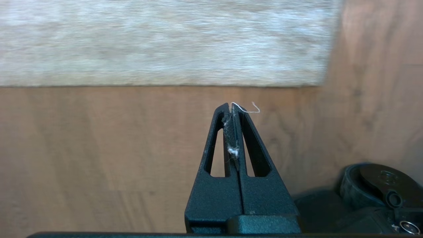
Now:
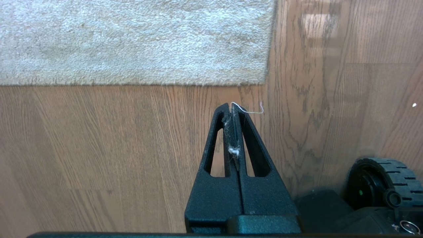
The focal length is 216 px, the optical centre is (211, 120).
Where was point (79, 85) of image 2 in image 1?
[133, 85]
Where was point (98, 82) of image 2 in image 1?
[154, 82]
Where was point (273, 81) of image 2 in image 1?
[330, 82]
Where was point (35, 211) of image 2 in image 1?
[75, 212]
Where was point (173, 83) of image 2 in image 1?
[233, 84]
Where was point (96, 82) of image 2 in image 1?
[152, 83]
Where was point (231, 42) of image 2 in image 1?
[296, 43]
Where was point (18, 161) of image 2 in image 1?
[62, 162]
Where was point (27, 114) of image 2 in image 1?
[77, 114]
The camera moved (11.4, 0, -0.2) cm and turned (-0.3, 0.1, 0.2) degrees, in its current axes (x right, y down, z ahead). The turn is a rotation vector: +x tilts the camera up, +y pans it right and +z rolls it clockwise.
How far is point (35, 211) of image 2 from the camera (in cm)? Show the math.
Match in image 1: (75, 212)
Lens distortion: small
Corrected for the turn = (75, 212) rotated by (0.3, -0.1, -0.2) degrees = (75, 211)
Parallax in x = 75 - 35 = 40 px
Pixels from centre = 75 - 211 = -136 px
Depth = (focal length * move right - pixels from centre * move ahead) / parallax = (216 * 11.4 - (-136) * (-0.2)) / 40 = (2462.4 - 27.2) / 40 = 2435.2 / 40 = 60.9 cm
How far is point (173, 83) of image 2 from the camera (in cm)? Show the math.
Match in image 1: (233, 84)
Lens distortion: small
Corrected for the turn = (233, 84) rotated by (0.3, -0.1, -0.2) degrees = (233, 83)
Parallax in x = 233 - 173 = 60 px
Pixels from centre = 233 - 211 = 22 px
Depth = (focal length * move right - pixels from centre * move ahead) / parallax = (216 * 11.4 - 22 * (-0.2)) / 60 = (2462.4 - (-4.4)) / 60 = 2466.8 / 60 = 41.1 cm
